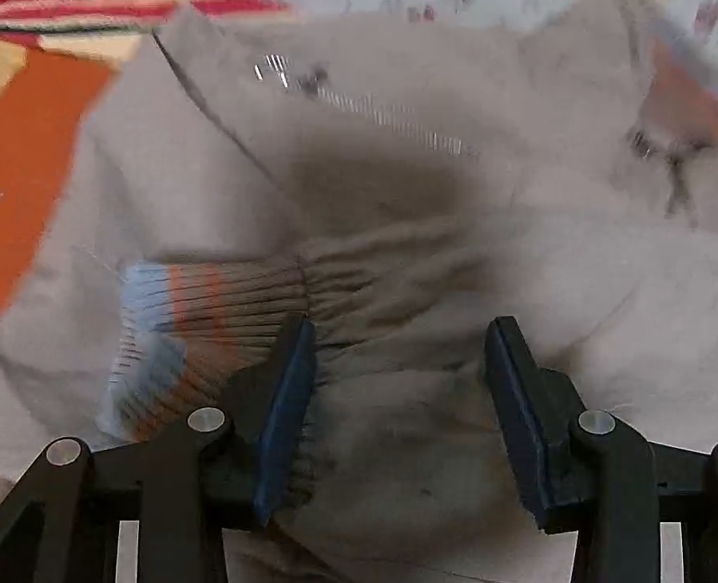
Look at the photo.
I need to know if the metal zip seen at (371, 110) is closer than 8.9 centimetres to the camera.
No
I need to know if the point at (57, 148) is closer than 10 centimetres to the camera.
No
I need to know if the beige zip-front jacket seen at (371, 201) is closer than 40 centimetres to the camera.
Yes
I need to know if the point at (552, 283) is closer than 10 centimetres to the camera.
No
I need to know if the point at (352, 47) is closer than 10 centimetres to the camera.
No
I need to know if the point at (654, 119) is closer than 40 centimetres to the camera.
Yes
